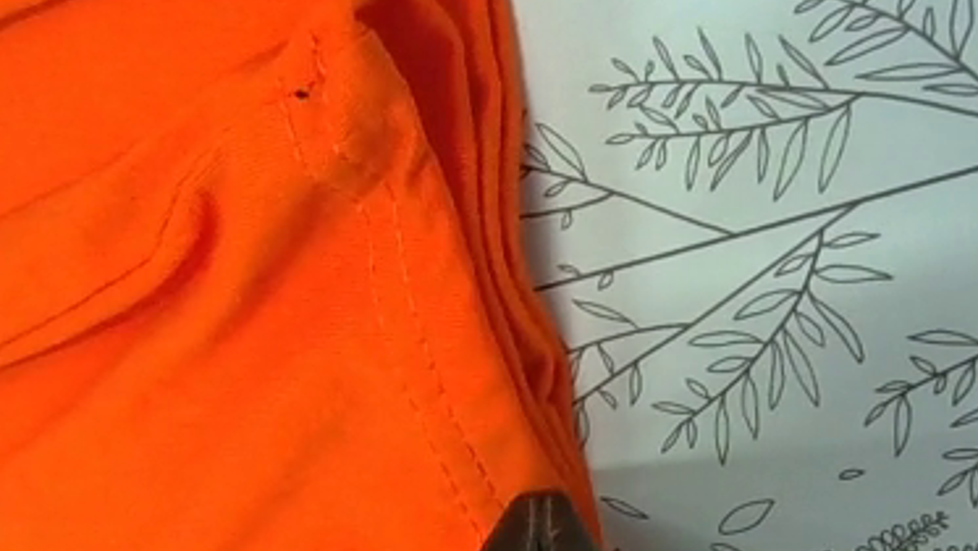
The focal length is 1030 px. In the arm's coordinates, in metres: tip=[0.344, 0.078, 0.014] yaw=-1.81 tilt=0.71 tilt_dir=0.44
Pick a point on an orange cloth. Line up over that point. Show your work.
Orange cloth: at (135, 342)
Going straight down, the gripper lands at: (555, 507)
Error right in the image ≈ -0.078 m
Error up in the image ≈ 0.016 m
Image right, in the arm's axes = (cos(yaw), sin(yaw)) = (cos(-1.81), sin(-1.81)) = (-0.237, -0.972)
Image up, in the arm's axes = (-sin(yaw), cos(yaw)) = (0.972, -0.237)
Move = error right × image right + error up × image up = -0.078 × (-0.237, -0.972) + 0.016 × (0.972, -0.237) = (0.034, 0.072) m
Target = tip + move = (0.344, 0.078) + (0.034, 0.072) = (0.378, 0.150) m
Distance to move = √(0.034² + 0.072²) = 0.080 m
Lined up before moving (within 0.02 m)? 0.080 ≥ 0.02, so no
